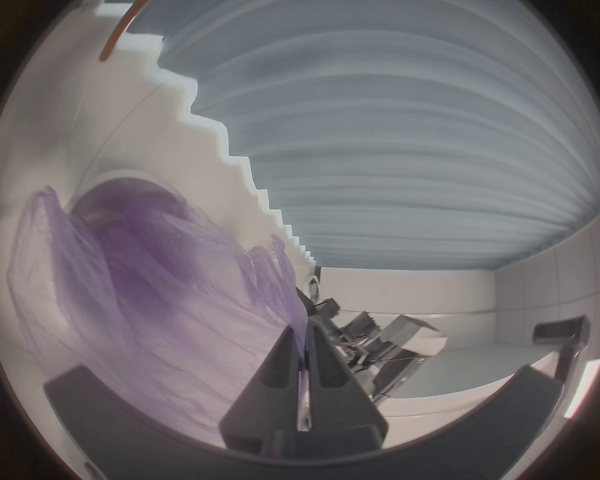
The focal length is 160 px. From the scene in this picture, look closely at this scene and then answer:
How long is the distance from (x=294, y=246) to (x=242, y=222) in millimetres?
722

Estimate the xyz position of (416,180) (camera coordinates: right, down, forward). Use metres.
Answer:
(0.467, -0.243, 0.542)

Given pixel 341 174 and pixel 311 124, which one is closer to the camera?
pixel 311 124

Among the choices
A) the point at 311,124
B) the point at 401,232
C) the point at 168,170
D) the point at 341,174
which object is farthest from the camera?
the point at 401,232

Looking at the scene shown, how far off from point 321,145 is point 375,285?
1.872m

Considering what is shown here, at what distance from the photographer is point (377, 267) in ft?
6.022

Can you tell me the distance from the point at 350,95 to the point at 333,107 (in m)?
0.060

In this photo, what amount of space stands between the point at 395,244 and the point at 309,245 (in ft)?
2.388

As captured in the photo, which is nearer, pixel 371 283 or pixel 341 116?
pixel 341 116

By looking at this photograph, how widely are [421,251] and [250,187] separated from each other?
1348mm

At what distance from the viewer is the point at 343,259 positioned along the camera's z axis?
172.7 centimetres

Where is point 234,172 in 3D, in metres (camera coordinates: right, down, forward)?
(-0.290, -0.303, 0.653)

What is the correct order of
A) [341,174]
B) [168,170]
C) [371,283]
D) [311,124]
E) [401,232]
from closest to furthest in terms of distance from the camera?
[168,170] < [311,124] < [341,174] < [401,232] < [371,283]

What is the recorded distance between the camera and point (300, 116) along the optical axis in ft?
1.414

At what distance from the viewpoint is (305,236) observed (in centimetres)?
129.7

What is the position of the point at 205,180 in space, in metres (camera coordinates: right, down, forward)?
(-0.342, -0.219, 0.515)

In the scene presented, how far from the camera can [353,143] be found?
45.8 centimetres

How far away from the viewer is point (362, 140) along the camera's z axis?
0.440 m

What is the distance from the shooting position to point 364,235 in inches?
42.24

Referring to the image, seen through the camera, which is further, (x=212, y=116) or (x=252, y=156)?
(x=252, y=156)

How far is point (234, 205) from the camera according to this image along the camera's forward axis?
68.3 cm

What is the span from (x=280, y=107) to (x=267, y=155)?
0.229 meters

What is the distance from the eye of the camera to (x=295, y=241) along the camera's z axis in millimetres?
1446
